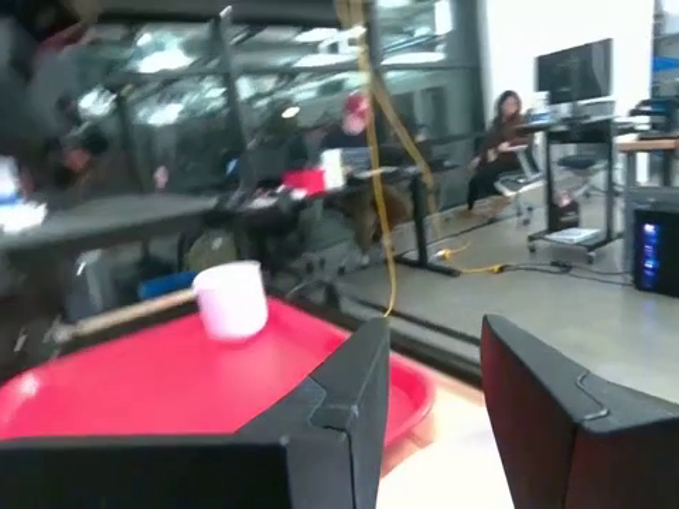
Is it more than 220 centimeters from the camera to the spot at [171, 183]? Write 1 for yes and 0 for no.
1

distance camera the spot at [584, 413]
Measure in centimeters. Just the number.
6

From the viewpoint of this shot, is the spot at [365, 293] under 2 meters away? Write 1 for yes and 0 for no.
0

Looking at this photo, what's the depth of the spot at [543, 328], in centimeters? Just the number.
270

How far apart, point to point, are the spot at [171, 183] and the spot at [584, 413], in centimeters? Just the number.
426

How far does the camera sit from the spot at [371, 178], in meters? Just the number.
3.57

